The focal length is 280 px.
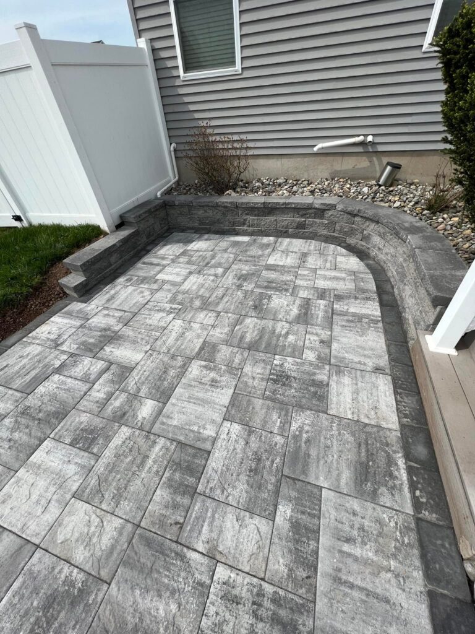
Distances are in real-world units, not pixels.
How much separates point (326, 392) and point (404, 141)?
4.24m

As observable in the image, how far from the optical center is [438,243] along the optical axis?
2656mm

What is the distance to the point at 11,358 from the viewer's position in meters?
2.68

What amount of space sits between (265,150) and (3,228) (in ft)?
14.8

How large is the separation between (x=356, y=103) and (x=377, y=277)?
2.79 metres

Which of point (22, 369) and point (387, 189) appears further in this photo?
point (387, 189)

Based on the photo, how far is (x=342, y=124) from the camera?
435 centimetres

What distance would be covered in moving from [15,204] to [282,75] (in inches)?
177

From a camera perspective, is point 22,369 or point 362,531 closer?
point 362,531

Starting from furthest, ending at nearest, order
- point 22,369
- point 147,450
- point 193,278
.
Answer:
point 193,278, point 22,369, point 147,450

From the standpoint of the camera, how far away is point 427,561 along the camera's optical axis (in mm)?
1360

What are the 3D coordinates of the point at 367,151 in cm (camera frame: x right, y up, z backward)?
(204, 260, -445)

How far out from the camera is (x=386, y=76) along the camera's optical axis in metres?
3.90

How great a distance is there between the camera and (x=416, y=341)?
7.39 ft

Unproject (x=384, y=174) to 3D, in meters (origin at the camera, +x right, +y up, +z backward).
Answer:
(2.20, 2.13, -4.23)

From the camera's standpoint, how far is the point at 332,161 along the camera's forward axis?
468cm

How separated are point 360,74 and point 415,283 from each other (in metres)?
3.40

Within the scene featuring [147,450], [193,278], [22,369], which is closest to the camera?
[147,450]

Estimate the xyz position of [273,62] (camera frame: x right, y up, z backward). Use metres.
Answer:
(0.53, 3.77, -4.19)

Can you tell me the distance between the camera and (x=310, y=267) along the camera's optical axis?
143 inches

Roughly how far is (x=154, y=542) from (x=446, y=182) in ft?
17.7

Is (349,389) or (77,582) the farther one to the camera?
(349,389)

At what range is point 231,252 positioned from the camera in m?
4.11
